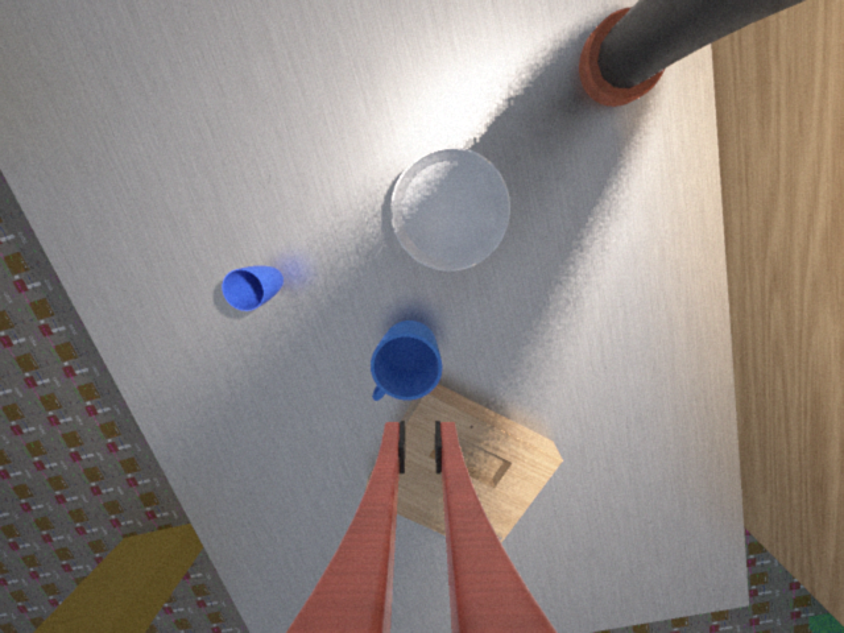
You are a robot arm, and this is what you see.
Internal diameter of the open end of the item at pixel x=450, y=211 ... 13.3 centimeters
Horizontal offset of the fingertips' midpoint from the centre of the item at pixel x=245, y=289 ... 21.2 centimeters
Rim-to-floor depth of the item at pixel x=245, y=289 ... 7.1 centimeters
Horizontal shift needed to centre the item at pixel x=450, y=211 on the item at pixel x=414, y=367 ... 18.7 centimeters
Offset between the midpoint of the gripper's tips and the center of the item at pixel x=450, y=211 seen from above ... 10.4 centimeters
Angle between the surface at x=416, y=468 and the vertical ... 90 deg
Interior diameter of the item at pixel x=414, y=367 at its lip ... 7.8 centimeters
